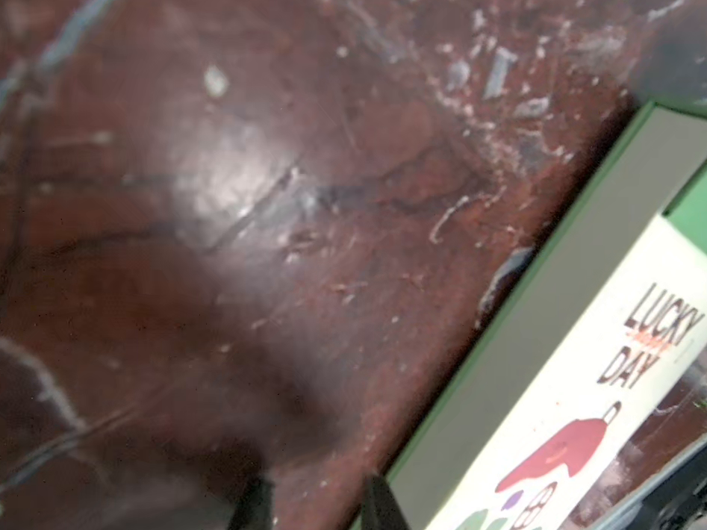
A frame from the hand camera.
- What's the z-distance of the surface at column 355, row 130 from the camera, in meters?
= 0.066
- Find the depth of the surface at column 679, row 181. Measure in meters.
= 0.093
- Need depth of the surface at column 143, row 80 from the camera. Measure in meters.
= 0.048
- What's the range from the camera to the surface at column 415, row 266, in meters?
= 0.089
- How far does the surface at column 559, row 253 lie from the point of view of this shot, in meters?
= 0.105
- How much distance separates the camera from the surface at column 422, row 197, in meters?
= 0.081
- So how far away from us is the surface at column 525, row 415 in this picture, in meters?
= 0.112
